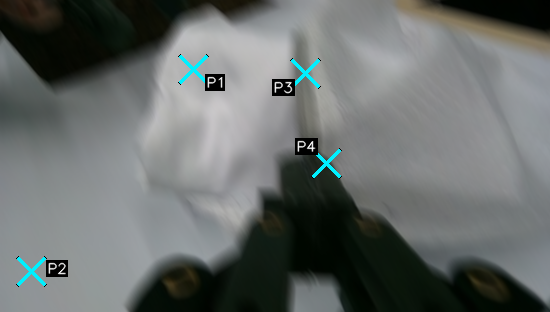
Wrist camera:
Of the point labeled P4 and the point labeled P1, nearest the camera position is the point labeled P4.
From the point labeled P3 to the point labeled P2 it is 22.0 cm.
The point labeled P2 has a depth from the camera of 18.9 cm.
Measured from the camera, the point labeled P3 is 11.8 cm away.
